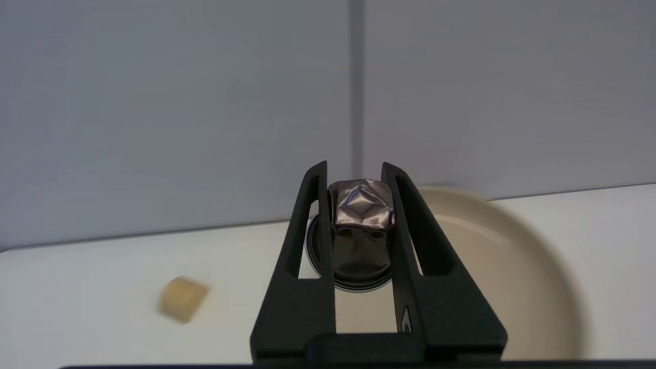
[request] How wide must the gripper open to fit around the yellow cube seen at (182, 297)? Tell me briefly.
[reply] 1.4 inches, roughly.
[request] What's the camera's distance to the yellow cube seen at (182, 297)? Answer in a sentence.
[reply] The yellow cube seen at (182, 297) sits about 11.8 inches away.
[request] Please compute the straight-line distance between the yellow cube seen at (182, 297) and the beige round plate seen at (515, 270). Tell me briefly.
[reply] roughly 12.2 inches
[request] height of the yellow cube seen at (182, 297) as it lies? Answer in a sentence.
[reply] I'd say 0.7 inches.
